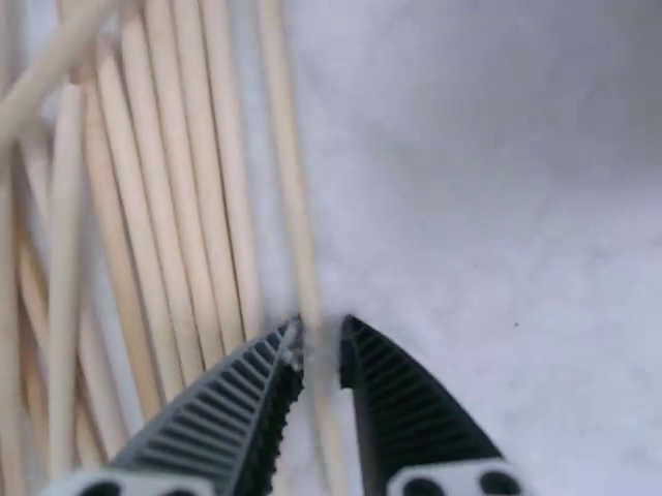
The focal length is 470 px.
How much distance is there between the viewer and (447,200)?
0.413 feet

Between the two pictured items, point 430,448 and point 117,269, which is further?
point 117,269

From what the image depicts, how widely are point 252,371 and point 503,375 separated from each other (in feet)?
0.269

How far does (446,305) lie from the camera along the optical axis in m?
0.137

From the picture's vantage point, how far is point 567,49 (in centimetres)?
11.1

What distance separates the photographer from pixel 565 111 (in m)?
0.116

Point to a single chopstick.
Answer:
(295, 197)

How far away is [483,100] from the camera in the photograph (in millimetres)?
116

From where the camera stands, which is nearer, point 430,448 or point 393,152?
point 430,448

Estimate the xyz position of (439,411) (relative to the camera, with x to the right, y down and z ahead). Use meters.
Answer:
(0.024, 0.035, 0.096)

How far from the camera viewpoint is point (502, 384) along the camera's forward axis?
0.147 metres

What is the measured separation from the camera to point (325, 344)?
0.473ft

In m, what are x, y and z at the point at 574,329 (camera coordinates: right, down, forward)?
(0.074, 0.025, 0.138)

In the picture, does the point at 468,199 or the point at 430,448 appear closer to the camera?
the point at 430,448

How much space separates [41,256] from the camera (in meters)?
0.140

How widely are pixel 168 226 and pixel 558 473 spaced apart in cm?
15.0

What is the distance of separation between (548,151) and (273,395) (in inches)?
3.57

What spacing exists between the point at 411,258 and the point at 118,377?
102mm
